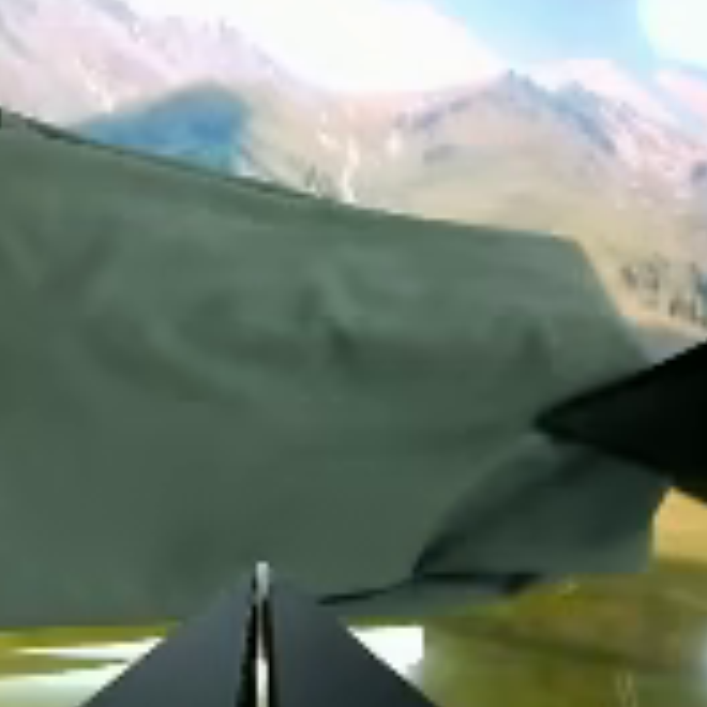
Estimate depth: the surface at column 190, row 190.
21.4 inches
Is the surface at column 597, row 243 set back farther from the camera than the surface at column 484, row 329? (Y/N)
Y
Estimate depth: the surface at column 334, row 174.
25.2 inches
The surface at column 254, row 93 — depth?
25.0 inches
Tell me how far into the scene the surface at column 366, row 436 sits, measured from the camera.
21.2 inches
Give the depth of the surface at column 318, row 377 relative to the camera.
21.0 inches
